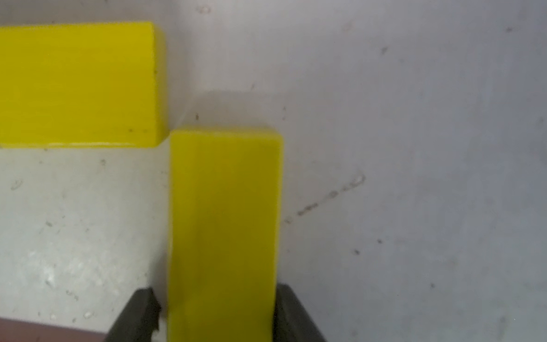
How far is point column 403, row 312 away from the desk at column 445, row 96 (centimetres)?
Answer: That's roughly 6.1 centimetres.
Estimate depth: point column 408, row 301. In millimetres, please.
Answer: 110 millimetres, roughly.
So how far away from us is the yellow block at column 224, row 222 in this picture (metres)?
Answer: It's 0.079 metres away.
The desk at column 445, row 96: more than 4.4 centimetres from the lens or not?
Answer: yes
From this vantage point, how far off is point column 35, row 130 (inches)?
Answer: The depth is 2.7 inches.
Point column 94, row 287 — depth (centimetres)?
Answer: About 9.5 centimetres from the camera.
